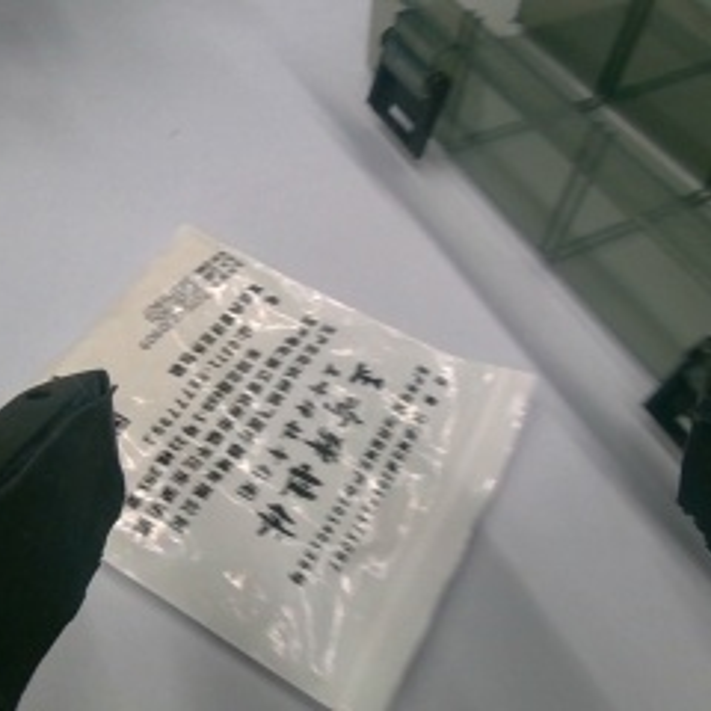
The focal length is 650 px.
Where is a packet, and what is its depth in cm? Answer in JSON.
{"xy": [315, 436], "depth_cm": 13.9}
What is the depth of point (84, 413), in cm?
8.1
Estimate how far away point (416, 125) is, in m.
0.176
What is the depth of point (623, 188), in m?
0.130
